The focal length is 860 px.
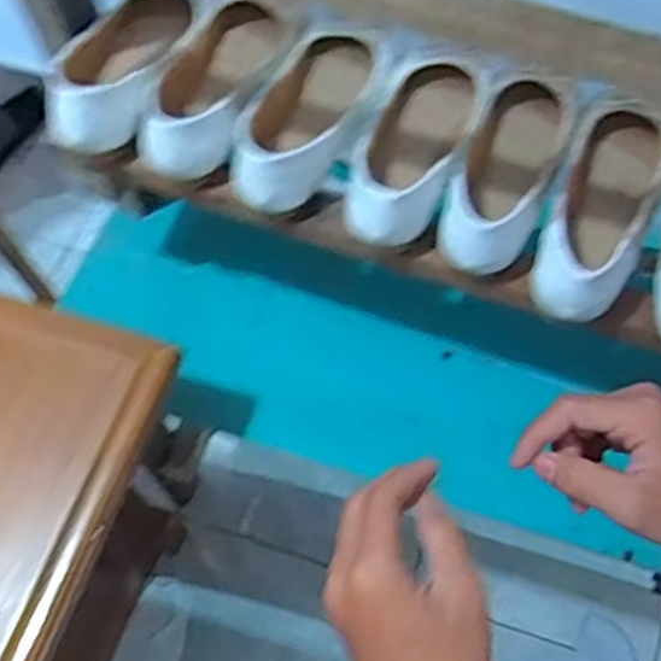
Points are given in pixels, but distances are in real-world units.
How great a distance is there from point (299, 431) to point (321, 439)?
23 mm

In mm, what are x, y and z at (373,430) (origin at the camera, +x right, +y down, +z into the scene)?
(43, 98, 841)

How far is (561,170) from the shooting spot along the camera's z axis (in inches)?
25.46

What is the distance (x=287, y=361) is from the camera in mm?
878

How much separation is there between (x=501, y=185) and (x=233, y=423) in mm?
352

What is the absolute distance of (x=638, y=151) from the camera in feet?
2.31

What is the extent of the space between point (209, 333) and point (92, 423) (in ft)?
0.66

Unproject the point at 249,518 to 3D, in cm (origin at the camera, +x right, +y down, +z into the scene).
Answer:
(-13.4, 31.4, 143.7)

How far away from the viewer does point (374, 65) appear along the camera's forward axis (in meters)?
0.74

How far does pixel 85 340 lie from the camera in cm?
73.2

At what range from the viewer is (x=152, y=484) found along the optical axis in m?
1.41

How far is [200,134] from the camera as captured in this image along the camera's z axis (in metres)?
0.68

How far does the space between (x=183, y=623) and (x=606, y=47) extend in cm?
114.2

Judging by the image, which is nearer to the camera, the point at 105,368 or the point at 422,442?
the point at 105,368

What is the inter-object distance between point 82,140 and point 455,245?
303 millimetres

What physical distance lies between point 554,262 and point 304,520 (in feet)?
3.02

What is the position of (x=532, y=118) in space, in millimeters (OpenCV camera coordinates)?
(174, -181, 735)

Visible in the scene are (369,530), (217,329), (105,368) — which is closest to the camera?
(369,530)

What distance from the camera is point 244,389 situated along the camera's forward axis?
869 mm

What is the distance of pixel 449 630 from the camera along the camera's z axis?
0.38 meters

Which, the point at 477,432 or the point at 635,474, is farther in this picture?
the point at 477,432

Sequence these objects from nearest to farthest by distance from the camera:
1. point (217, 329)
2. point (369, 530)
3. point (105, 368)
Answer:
point (369, 530) < point (105, 368) < point (217, 329)

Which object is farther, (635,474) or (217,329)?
(217,329)
